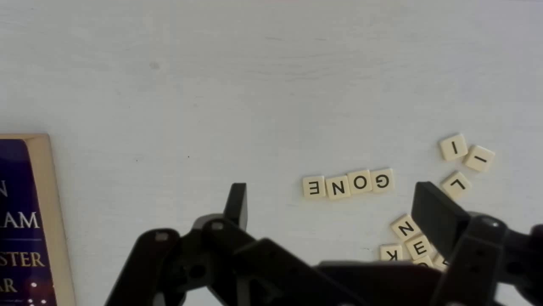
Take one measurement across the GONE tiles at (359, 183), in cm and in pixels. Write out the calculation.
True span ≈ 7.7 cm
Edge pixels: (303, 190), (393, 179)
Apparent span = √((393 − 303)² + (190 − 179)²) = 91 px
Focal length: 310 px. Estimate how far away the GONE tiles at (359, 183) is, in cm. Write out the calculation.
Distance from the camera = focal length × true span / apparent span = 310 × 7.7 / 91 = 26.2 cm
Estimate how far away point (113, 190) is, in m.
0.279
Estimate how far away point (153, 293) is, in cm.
8.2
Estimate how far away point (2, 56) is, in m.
0.258
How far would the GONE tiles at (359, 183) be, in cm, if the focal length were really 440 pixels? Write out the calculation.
Distance from the camera = focal length × true span / apparent span = 440 × 7.7 / 91 = 37.2 cm
